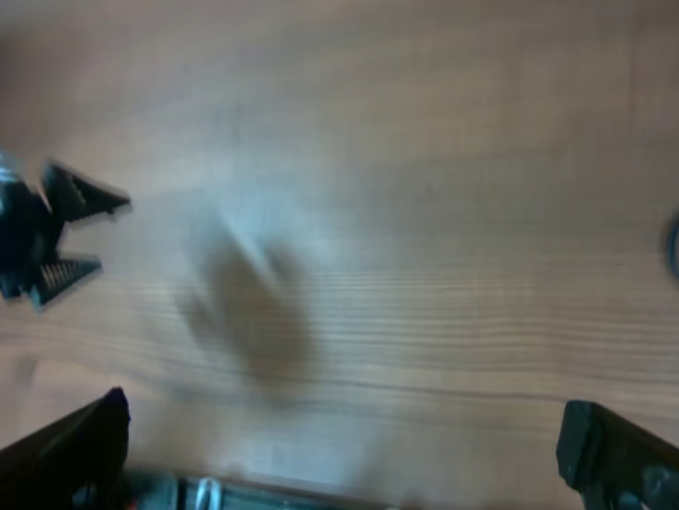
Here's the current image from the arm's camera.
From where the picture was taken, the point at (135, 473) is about 53 centimetres away.
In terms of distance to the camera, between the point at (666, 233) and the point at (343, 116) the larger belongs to the point at (343, 116).
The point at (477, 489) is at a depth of 40 centimetres.
